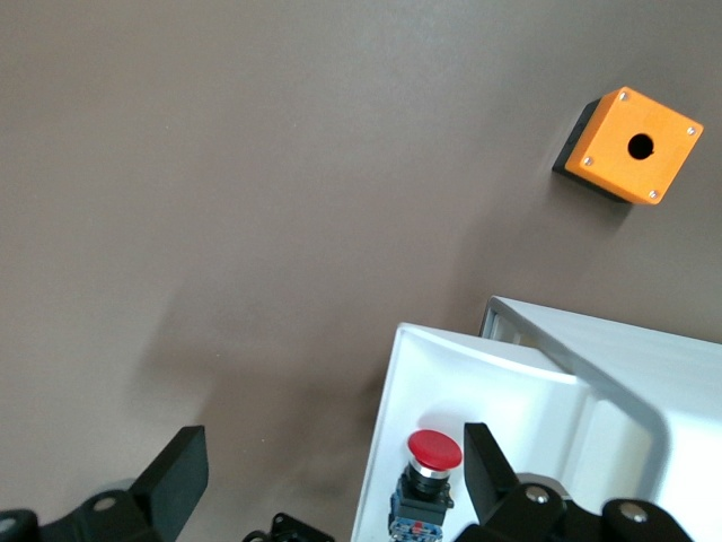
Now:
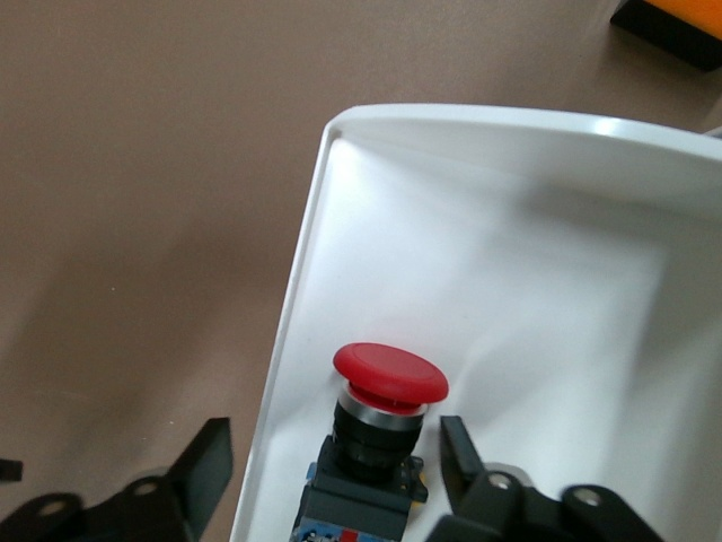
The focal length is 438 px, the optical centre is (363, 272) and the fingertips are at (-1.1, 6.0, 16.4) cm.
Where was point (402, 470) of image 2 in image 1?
[441, 492]
